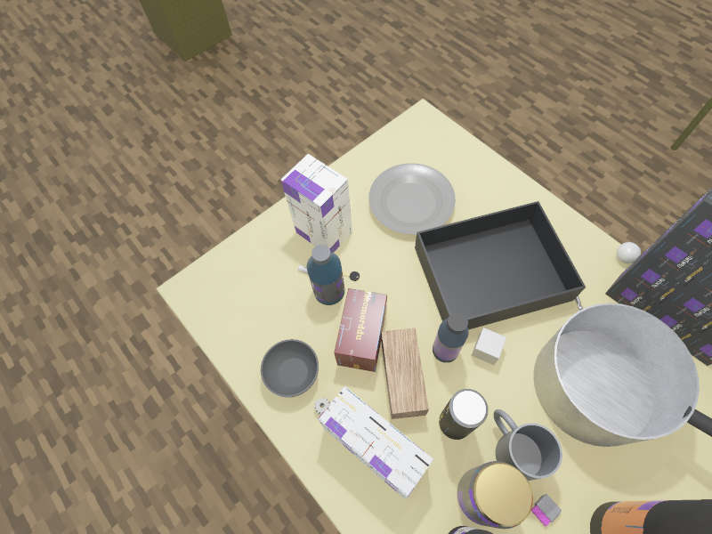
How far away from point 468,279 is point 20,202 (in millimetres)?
2134

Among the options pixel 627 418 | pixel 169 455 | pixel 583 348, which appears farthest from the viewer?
pixel 169 455

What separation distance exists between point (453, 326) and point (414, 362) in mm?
108

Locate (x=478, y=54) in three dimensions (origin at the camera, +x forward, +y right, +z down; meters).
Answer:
(2.424, 0.631, -1.094)

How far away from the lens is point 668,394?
0.729 metres

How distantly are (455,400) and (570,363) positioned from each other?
27.2 cm

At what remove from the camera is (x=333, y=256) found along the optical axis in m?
0.776

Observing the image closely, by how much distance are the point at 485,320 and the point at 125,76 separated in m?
2.431

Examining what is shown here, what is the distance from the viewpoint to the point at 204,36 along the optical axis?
2457mm

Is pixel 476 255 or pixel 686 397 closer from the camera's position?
pixel 686 397

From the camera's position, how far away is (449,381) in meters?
0.798

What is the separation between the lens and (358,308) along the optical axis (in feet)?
2.576

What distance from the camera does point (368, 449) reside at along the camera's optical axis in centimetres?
66.4

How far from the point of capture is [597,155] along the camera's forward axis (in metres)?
2.100

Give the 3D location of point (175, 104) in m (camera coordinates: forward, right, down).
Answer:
(2.348, -0.900, -0.811)

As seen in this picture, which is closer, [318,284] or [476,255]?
[318,284]

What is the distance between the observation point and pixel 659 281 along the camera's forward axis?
2.434 ft

